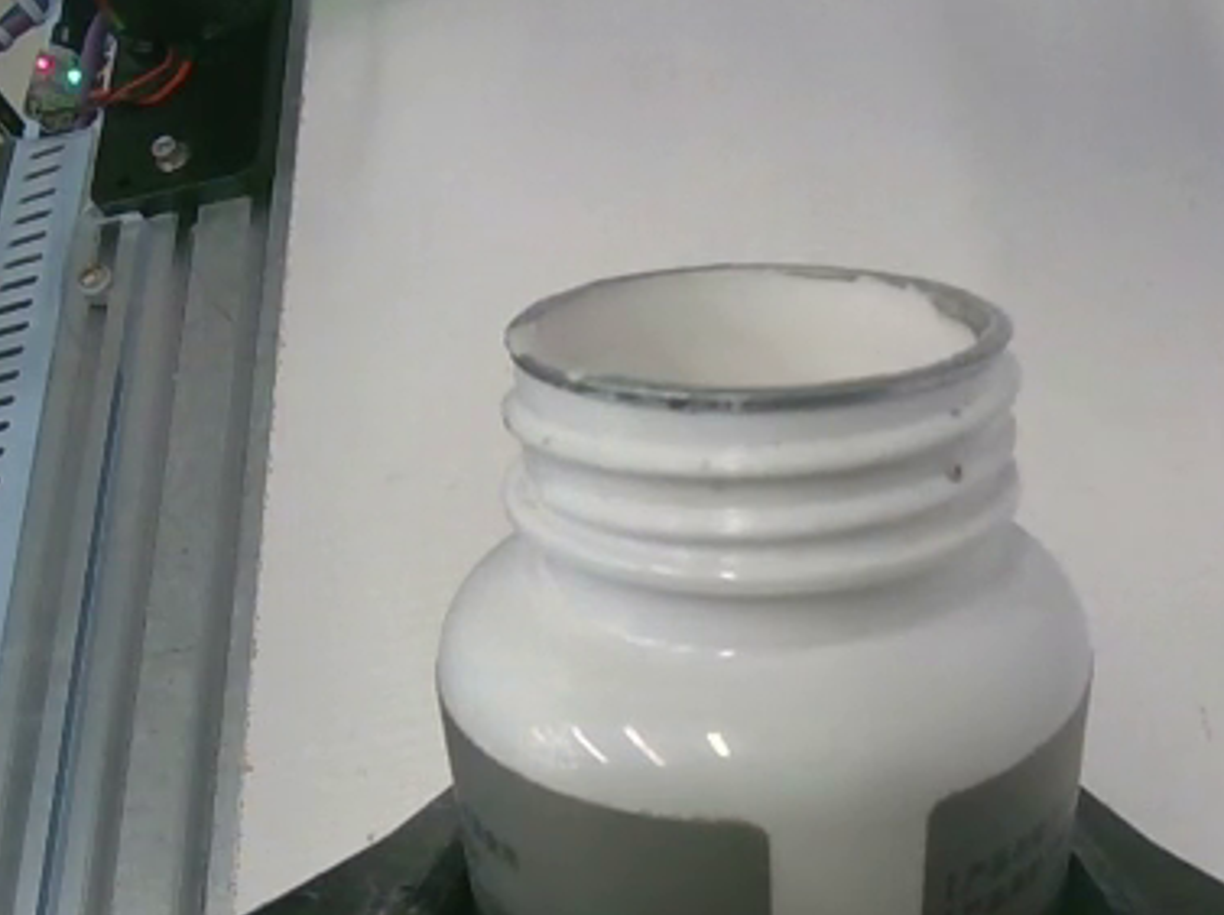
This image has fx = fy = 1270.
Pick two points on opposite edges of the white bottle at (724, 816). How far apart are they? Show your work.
Physical size ~ 4.7 cm
Edges: (458, 786), (1067, 855)
Size in the image = sqrt((1067 - 458)**2 + (855 - 786)**2) = 613 px
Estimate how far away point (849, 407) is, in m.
0.076
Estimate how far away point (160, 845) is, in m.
0.363
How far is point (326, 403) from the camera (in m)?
0.415
